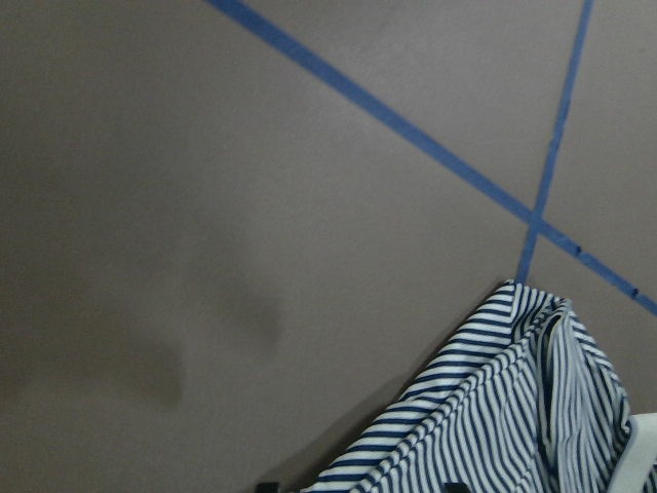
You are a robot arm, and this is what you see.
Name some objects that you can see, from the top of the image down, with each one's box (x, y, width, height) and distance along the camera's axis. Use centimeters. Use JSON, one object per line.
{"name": "striped cloth", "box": [302, 280, 328, 213], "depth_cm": 29.5}
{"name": "white object", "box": [608, 413, 49, 80], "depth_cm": 34.2}

